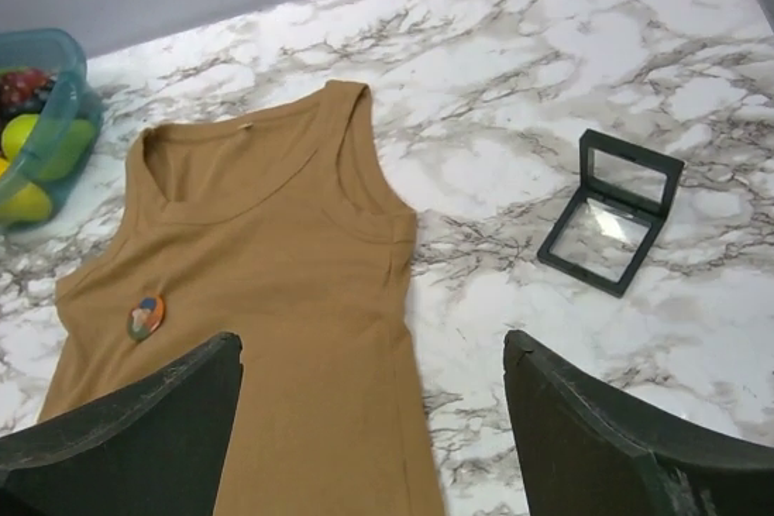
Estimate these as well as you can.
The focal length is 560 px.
The clothing near (267, 227) sideways from the fingers: how far (centimetres)? Answer: 10.7 cm left
How far must I push the gripper forward so the fingertips line up with the clothing near (267, 227) (centimetres)? Answer: Around 28.2 cm
